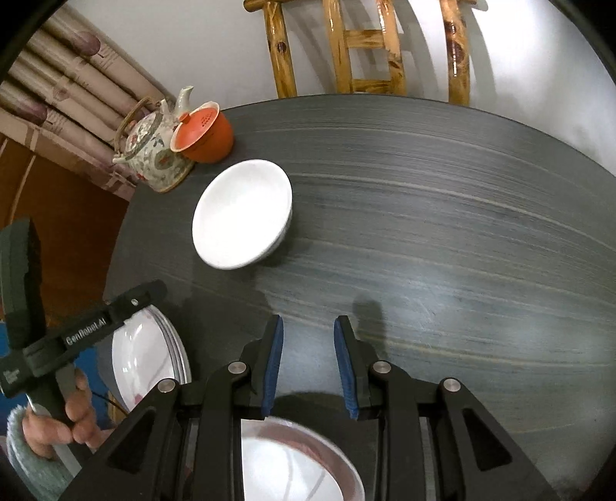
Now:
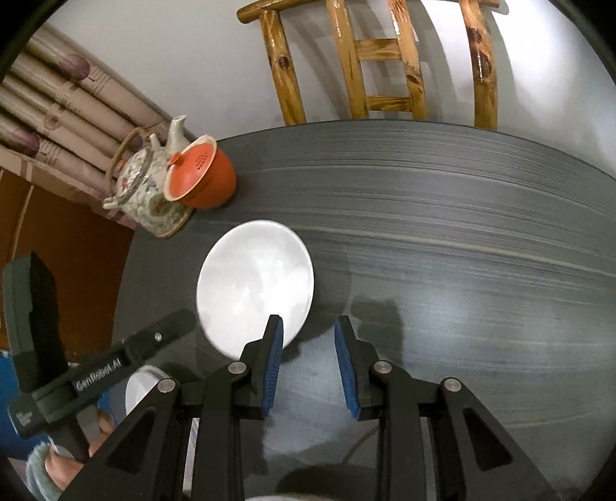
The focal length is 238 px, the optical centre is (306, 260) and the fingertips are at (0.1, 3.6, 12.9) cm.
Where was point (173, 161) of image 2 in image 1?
[181, 120]
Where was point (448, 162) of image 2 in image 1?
[424, 127]
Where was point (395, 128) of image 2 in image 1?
[378, 101]
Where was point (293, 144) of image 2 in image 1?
[285, 112]
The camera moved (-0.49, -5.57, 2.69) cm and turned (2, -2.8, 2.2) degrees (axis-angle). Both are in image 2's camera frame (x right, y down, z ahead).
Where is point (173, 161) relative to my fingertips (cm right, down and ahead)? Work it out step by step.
Match in image 1: (181, 120)
Lens distortion: too large to triangulate
Estimated depth ~ 21.8 cm
Right of the camera ~ -14.8 cm
Down from the camera ~ -11.1 cm
From the fingertips = (right, down, depth) - fingertips = (-14.8, -11.1, 21.8) - (0.1, 3.6, 12.9) = (-14.9, -14.7, 8.9) cm
Between the fingers? no
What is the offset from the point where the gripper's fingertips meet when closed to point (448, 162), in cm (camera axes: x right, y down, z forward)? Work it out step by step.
Match in image 1: (424, 127)
Lens distortion: too large to triangulate
Estimated depth ~ 19.7 cm
Right of the camera ~ 14.6 cm
Down from the camera ~ -10.1 cm
From the fingertips = (right, down, depth) - fingertips = (14.6, -10.1, 19.7) - (0.1, 3.6, 12.9) = (14.5, -13.7, 6.8) cm
Between the fingers? no
